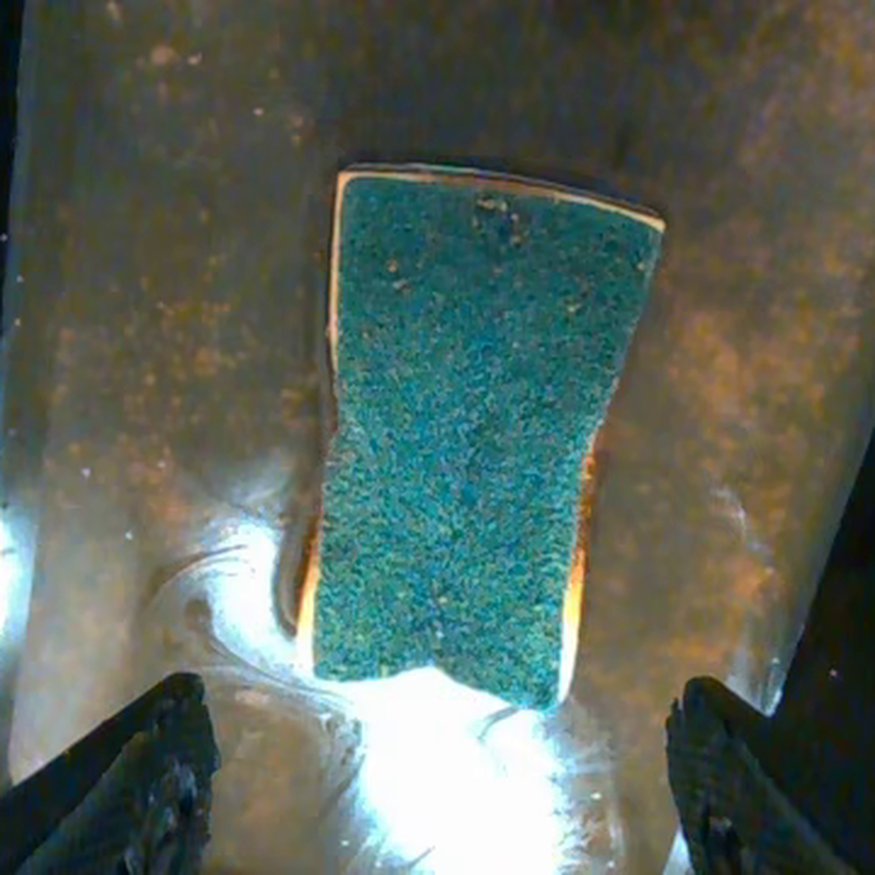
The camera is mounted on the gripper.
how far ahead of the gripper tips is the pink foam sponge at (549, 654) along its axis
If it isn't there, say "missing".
missing

